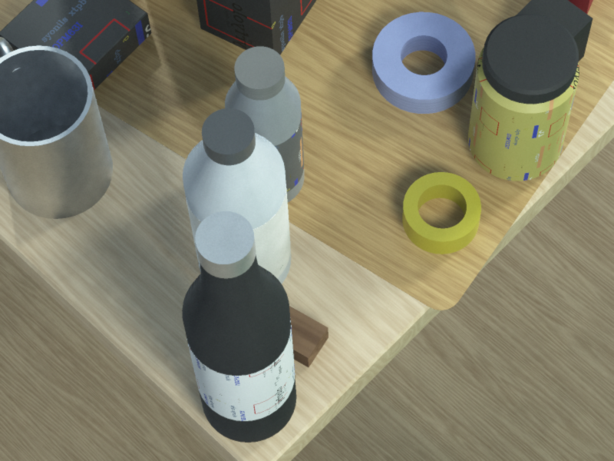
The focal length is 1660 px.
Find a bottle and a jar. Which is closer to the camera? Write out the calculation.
Bottle: at (239, 333), depth ≈ 89.7 cm
Jar: at (523, 97), depth ≈ 101.4 cm
Compare the depths: 89.7 < 101.4
Closer: bottle
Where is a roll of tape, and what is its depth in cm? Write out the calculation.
Position in the image: (441, 190)
Edges: (441, 172), (441, 253)
Apparent size = 253 - 172 = 81 px
True size ≈ 5.4 cm
Distance = focal length * true size / apparent size = 1660 * 5.4 / 81 = 110.7 cm
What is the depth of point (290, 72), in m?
1.15
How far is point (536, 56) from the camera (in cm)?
102.0
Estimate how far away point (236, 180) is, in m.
0.96
